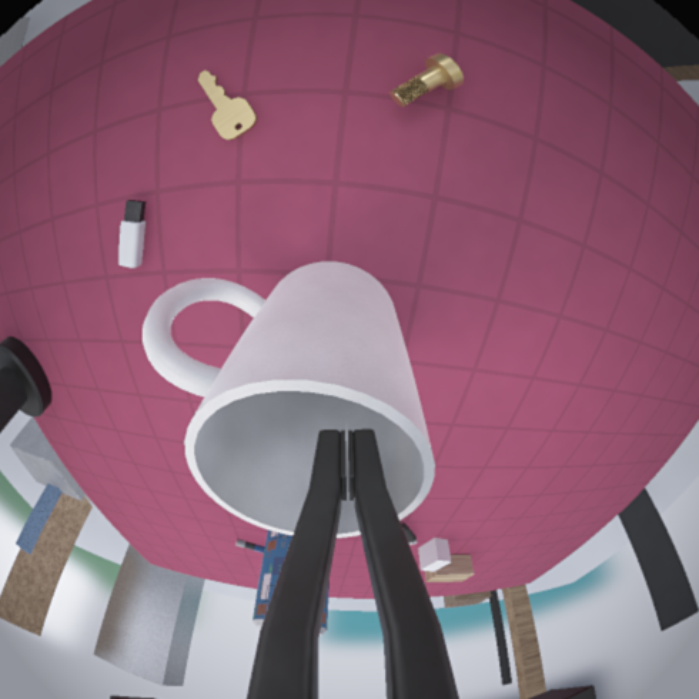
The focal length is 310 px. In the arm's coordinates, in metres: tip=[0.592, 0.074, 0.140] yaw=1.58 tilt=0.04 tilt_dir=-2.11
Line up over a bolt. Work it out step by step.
Bolt: pixel (430, 80)
Spot straight below the gripper: (349, 341)
Error right in the picture ≈ 0.035 m
Error up in the picture ≈ 0.139 m
Picture right, in the arm's axes = (cos(yaw), sin(yaw)) = (cos(1.58), sin(1.58)) = (-0.009, 1.000)
Picture up, in the arm's axes = (-sin(yaw), cos(yaw)) = (-1.000, -0.009)
Move = error right · picture right + error up · picture up = 0.035 · (-0.009, 1.000) + 0.139 · (-1.000, -0.009) = (-0.139, 0.034) m
New position = tip + move = (0.592, 0.074) + (-0.139, 0.034) = (0.453, 0.108) m
Length of the move = √((-0.139)² + 0.034²) = 0.143 m
Already lined up (within 0.02 m)? 0.143 ≥ 0.02, so no
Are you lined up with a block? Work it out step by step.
Block: pixel (434, 554)
Spot straight below the gripper: (349, 341)
Error right in the picture ≈ 0.099 m
Error up in the picture ≈ -0.264 m
Picture right, in the arm's axes = (cos(yaw), sin(yaw)) = (cos(1.58), sin(1.58)) = (-0.009, 1.000)
Picture up, in the arm's axes = (-sin(yaw), cos(yaw)) = (-1.000, -0.009)
Move = error right · picture right + error up · picture up = 0.099 · (-0.009, 1.000) + (-0.264) · (-1.000, -0.009) = (0.263, 0.101) m
New position = tip + move = (0.592, 0.074) + (0.263, 0.101) = (0.855, 0.175) m
Length of the move = √(0.263² + 0.101²) = 0.282 m
Lined up (within 0.02 m)? 0.282 ≥ 0.02, so no
